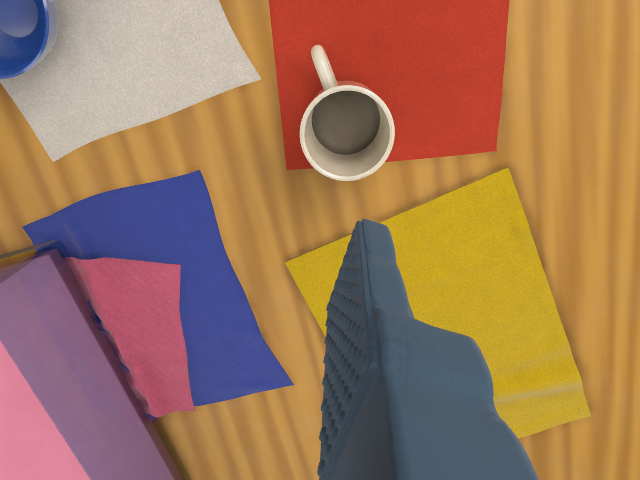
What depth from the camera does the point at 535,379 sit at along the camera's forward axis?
0.584 metres

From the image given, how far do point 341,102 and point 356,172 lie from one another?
8.9cm

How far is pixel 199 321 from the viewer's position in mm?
579

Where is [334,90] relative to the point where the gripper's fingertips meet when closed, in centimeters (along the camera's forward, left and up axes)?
(24.3, -0.6, 12.9)

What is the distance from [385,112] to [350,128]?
3.45 inches

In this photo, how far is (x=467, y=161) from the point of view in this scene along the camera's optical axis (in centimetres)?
49.2

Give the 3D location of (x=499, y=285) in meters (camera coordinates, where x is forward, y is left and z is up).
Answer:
(0.542, -0.204, -0.052)

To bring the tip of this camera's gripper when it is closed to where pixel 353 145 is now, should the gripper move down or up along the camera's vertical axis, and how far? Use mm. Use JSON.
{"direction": "up", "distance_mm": 103}

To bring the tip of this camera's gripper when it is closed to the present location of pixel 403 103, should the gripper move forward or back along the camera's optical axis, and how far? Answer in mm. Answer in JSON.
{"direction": "forward", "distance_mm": 327}

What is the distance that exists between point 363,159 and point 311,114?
0.220 ft

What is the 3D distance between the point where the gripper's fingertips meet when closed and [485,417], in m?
0.079

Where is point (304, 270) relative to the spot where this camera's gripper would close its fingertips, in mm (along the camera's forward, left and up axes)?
(399, 24, -28)

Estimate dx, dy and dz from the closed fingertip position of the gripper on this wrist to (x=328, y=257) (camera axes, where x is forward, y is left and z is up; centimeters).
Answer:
(39.1, -0.4, -1.3)

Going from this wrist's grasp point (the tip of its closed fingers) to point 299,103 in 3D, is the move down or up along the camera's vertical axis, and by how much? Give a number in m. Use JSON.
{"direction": "up", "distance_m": 0.144}

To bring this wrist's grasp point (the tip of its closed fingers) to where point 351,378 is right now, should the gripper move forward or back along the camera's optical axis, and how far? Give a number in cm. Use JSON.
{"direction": "back", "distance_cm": 5.9}

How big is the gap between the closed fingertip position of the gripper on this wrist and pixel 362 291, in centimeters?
4.5

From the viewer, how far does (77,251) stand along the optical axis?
0.548 m

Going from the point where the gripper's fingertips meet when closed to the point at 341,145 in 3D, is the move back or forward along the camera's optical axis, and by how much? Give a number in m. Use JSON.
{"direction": "forward", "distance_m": 0.340}

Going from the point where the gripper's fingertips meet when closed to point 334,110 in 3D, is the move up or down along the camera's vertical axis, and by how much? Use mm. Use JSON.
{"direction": "up", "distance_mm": 135}

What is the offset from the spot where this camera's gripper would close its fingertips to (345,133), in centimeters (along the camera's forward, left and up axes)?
(33.5, -2.0, 11.4)
